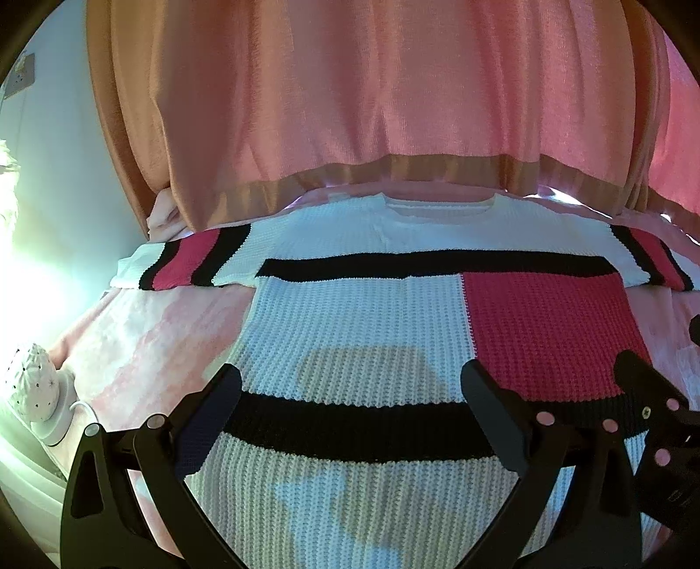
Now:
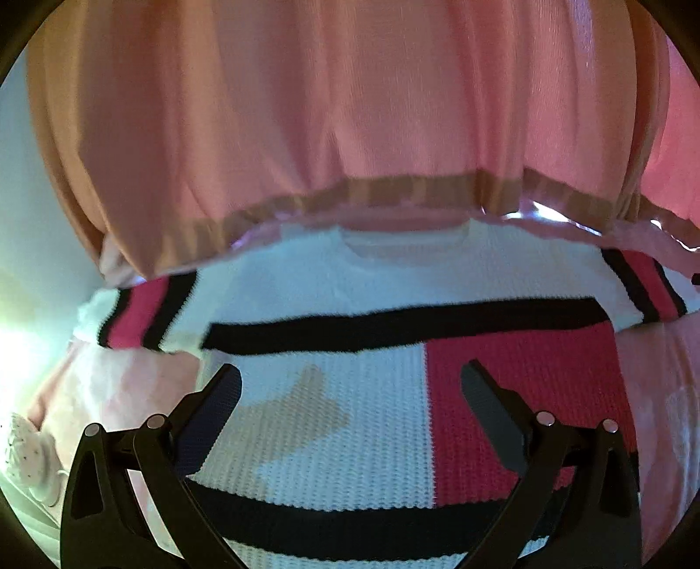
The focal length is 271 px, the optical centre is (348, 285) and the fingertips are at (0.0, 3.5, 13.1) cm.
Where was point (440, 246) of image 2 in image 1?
[470, 211]
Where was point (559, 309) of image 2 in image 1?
[574, 262]
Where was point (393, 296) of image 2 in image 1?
[432, 242]
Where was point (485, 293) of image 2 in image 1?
[510, 245]
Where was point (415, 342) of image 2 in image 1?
[453, 273]
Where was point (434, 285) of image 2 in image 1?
[466, 237]
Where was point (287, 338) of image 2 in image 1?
[340, 268]
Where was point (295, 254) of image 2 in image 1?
[344, 212]
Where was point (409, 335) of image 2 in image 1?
[447, 268]
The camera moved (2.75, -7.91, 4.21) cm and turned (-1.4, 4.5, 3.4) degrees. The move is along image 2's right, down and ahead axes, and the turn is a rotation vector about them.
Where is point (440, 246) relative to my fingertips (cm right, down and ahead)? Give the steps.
Match in image 1: (470, 211)
Lens distortion: too large to triangulate
Depth ≈ 34.2 cm
Right of the camera ≈ 12.2 cm
Down from the camera ≈ -5.2 cm
Offset = (right, down, depth) - fingertips = (12.2, -5.2, 34.2) - (0.0, 3.5, 13.1) = (12.2, -8.7, 21.1) cm
If I closed now, would that point be between the fingertips? no
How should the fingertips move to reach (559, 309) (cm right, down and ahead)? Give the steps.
Match in image 1: (574, 262)
Lens distortion: too large to triangulate
Depth ≈ 23.4 cm
Right of the camera ≈ 23.7 cm
Down from the camera ≈ 2.8 cm
Offset = (right, down, depth) - fingertips = (23.7, 2.8, 23.4) - (0.0, 3.5, 13.1) = (23.7, -0.7, 10.3) cm
If I closed now, would that point be between the fingertips? no
